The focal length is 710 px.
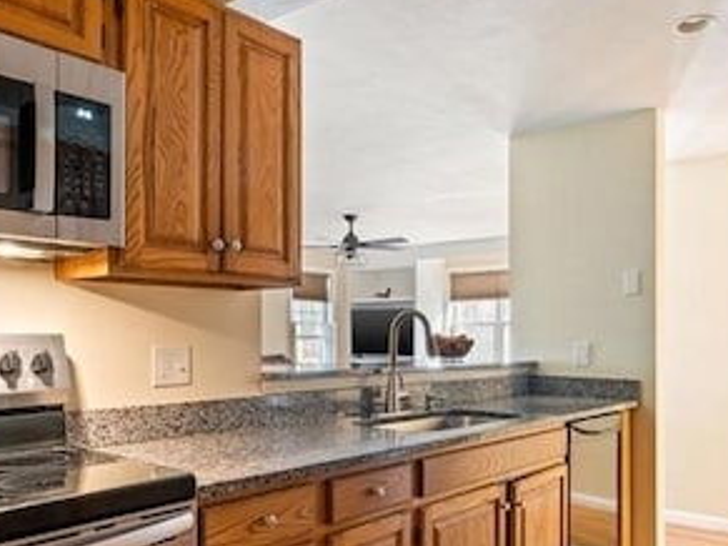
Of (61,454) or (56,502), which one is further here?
(61,454)

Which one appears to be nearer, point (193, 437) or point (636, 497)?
point (193, 437)

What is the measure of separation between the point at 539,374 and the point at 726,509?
5.03 ft

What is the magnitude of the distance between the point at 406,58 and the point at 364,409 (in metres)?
1.39

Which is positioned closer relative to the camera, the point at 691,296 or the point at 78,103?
the point at 78,103

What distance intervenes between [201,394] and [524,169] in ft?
7.83

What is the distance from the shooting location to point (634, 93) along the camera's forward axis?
3215mm

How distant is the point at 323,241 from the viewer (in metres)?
7.97

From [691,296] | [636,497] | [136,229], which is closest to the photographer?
[136,229]

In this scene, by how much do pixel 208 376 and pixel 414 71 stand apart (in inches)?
62.3

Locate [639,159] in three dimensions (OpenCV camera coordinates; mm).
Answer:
(1333, -537, 3428)

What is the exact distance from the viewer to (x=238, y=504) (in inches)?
59.2

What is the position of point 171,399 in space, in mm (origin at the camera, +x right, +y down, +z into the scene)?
(-554, 374, 2078)

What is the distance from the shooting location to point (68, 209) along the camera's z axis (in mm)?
1646

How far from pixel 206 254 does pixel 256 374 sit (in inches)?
21.7

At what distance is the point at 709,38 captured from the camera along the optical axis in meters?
2.63

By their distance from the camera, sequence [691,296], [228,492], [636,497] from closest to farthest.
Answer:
[228,492] < [636,497] < [691,296]

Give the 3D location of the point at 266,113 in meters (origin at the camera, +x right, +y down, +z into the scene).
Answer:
(-0.27, -0.44, 2.11)

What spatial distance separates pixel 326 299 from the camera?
8.85 meters

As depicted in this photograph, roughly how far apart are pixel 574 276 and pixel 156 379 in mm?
2286

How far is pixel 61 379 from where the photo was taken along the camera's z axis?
181 centimetres

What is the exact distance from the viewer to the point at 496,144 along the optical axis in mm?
4116

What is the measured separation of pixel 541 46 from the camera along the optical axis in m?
2.75
